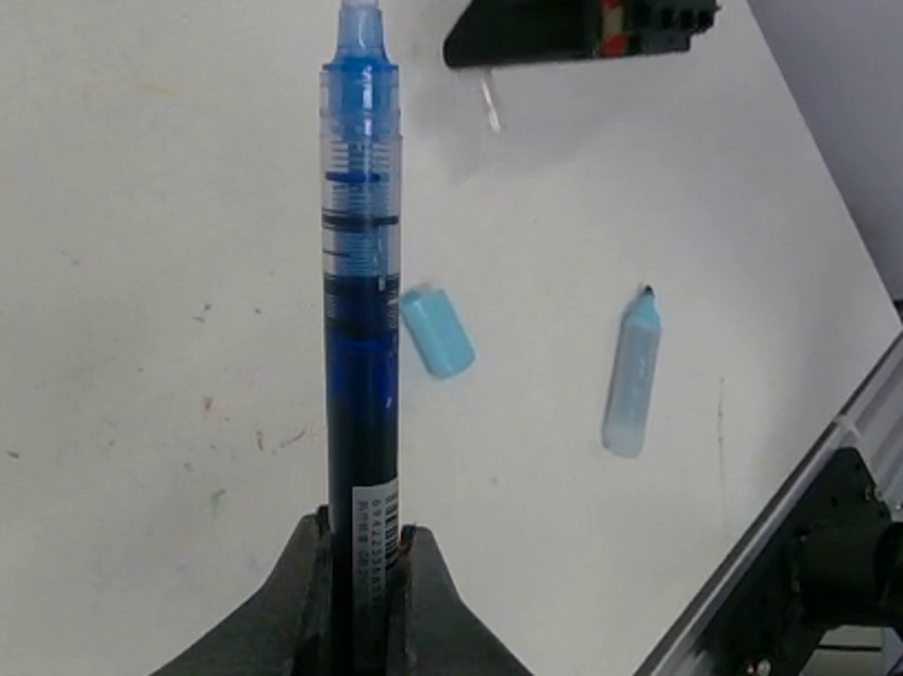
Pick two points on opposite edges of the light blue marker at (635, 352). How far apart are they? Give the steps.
True size ~ 10.0 cm
Edge pixels: (620, 454), (645, 288)
Size in the image = sqrt((645 - 620)**2 + (454 - 288)**2) = 168 px
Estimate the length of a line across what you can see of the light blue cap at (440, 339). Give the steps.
True size ~ 4.4 cm
Edge pixels: (417, 289), (456, 373)
Size in the image = sqrt((456 - 417)**2 + (373 - 289)**2) = 93 px
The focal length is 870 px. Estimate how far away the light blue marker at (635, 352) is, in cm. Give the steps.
Depth = focal length * true size / size in the image = 870 * 10.0 / 168 = 51.8 cm
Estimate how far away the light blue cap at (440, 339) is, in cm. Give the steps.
Depth = focal length * true size / size in the image = 870 * 4.4 / 93 = 41.2 cm
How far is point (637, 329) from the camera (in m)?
0.49
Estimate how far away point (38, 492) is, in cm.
32.2
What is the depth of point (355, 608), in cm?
10.3
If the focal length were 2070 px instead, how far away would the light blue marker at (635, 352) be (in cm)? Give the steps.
Depth = focal length * true size / size in the image = 2070 * 10.0 / 168 = 123.2 cm
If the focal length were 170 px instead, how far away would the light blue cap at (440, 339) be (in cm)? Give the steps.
Depth = focal length * true size / size in the image = 170 * 4.4 / 93 = 8.0 cm
